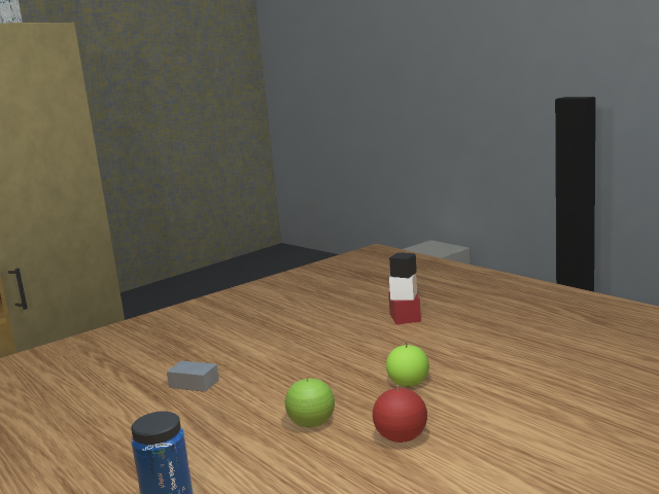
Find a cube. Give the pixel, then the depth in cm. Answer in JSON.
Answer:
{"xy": [403, 288], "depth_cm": 144.2}

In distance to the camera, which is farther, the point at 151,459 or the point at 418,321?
the point at 418,321

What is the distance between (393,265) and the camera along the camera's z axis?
1.44 meters

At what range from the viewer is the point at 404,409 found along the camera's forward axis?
99.5 centimetres

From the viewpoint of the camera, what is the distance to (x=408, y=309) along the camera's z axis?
1447 mm

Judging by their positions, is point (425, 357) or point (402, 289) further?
point (402, 289)

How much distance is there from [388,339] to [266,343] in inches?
9.26

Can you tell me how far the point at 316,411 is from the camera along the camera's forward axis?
1.06m

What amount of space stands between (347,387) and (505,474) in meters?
0.34

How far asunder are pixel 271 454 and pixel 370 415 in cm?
16.8

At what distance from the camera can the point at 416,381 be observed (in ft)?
3.82

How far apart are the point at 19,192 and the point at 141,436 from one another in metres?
1.29

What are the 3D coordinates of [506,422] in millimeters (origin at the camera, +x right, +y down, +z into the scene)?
(252, 251, 1053)

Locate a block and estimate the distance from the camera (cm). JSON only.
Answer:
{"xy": [193, 376], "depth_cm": 123.6}

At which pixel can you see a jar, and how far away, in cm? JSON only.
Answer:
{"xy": [161, 454], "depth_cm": 87.2}

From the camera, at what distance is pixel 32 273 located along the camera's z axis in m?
2.00

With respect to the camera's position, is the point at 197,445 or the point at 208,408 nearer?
the point at 197,445

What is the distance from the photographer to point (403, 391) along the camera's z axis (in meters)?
1.02

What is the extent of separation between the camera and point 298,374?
4.174 feet

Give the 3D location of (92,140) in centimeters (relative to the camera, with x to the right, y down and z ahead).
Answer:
(-70.2, -31.5, 219.4)
